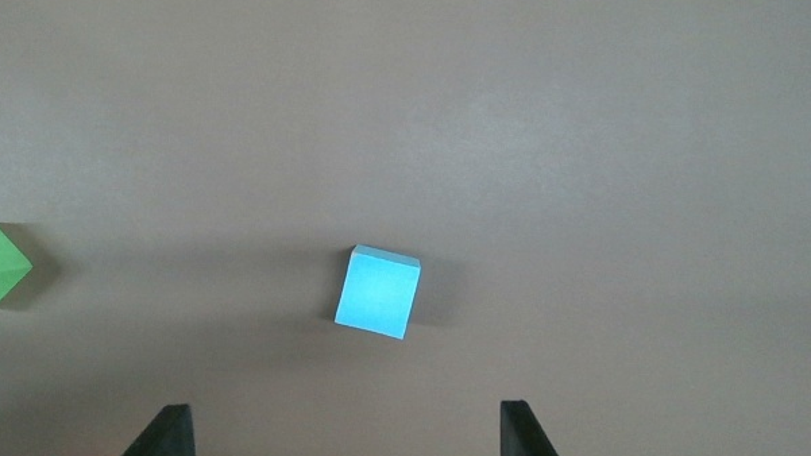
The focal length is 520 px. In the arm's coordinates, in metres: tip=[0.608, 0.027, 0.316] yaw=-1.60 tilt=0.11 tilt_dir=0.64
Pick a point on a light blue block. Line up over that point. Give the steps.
Light blue block: pixel (377, 297)
Going straight down, the gripper lands at: (387, 282)
Gap right in the picture ≈ -0.009 m
Gap up in the picture ≈ -0.012 m
Picture right, in the arm's axes = (cos(yaw), sin(yaw)) = (cos(-1.60), sin(-1.60)) = (-0.029, -1.000)
Picture up, in the arm's axes = (-sin(yaw), cos(yaw)) = (1.000, -0.029)
Move = gap right × picture right + gap up × picture up = -0.009 × (-0.029, -1.000) + (-0.012) × (1.000, -0.029) = (-0.012, 0.009) m
New position = tip + move = (0.608, 0.027) + (-0.012, 0.009) = (0.596, 0.036) m
Distance to move = √((-0.012)² + 0.009²) = 0.015 m
Lined up before the move (within 0.02 m)? 0.015 < 0.02, so yes
